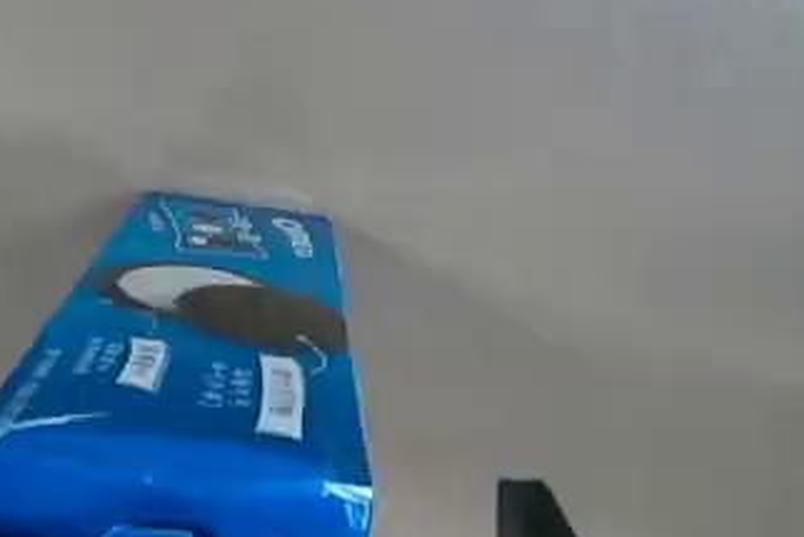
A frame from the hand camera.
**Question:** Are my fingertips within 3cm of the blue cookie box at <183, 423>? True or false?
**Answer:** true

